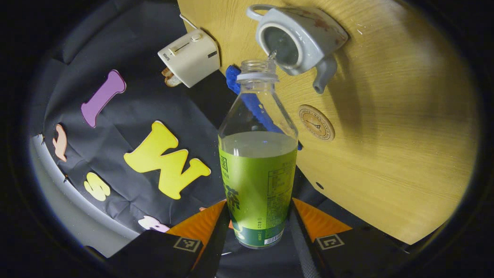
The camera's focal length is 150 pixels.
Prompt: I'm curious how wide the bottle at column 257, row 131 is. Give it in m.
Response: 0.052 m

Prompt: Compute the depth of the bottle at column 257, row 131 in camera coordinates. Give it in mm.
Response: 91 mm

